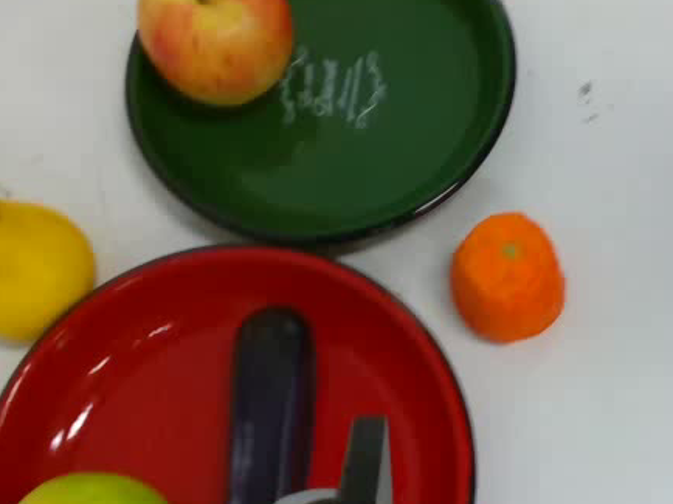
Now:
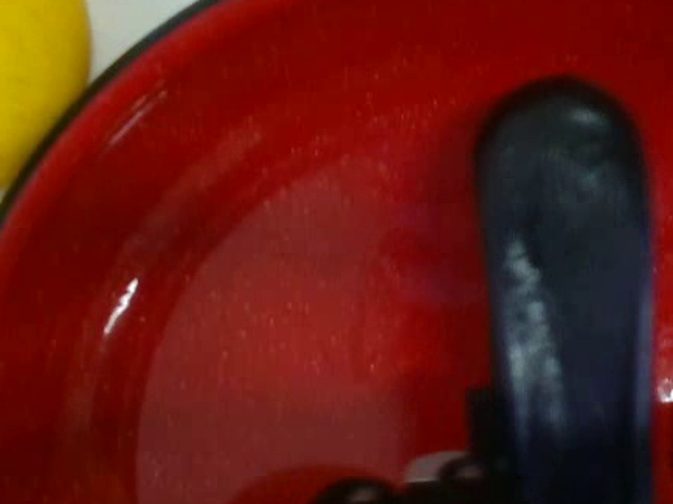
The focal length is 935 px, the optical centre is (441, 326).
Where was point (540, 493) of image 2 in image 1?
[235, 457]
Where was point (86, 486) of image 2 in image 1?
[47, 474]
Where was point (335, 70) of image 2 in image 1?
[194, 299]
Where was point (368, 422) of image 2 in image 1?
[184, 453]
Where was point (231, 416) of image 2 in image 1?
[122, 447]
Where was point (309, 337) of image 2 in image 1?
[164, 413]
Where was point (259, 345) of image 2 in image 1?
[141, 415]
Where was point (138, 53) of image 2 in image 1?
[110, 283]
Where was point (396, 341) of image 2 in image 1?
[203, 418]
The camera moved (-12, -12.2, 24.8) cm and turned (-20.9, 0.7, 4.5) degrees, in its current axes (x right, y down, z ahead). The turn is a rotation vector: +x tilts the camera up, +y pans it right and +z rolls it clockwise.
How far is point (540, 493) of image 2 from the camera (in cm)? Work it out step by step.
In image 1: (235, 457)
Lens distortion: small
Without the rotation = (235, 457) rotated by (20.9, -0.7, -4.5) degrees = (218, 128)
Parallax in y = 128 - 493 = -365 px
Pixels from centre = 128 - 326 = -198 px
Depth = (focal length * move down - pixels from centre * move ahead) / parallax = (935 * (-12.2) - (-198) * 24.8) / (-365) = (-11407 - (-4910.4)) / (-365) = -6496.6 / (-365) = 17.8 cm
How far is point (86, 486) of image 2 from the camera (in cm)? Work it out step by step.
In image 1: (47, 474)
Lens distortion: small
Without the rotation = (47, 474) rotated by (20.9, -0.7, -4.5) degrees = (31, 161)
Parallax in y = 161 - 486 = -325 px
Pixels from centre = 161 - 326 = -165 px
Depth = (focal length * move down - pixels from centre * move ahead) / parallax = (935 * (-12.2) - (-165) * 24.8) / (-325) = (-11407 - (-4092)) / (-325) = -7315 / (-325) = 22.5 cm
